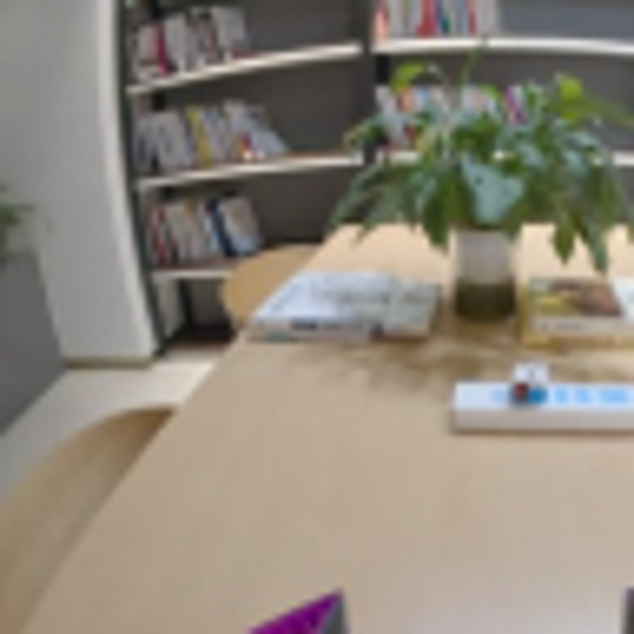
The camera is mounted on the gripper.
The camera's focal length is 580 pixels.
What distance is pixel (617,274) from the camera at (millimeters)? 920 millimeters.
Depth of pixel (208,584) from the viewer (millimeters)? 429 millimeters.
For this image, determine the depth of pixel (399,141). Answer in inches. 83.5 inches.
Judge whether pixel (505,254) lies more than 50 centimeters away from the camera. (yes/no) Yes.
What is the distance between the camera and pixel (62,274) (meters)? 2.586 meters.
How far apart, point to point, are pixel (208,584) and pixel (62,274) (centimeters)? 248.4 centimeters.
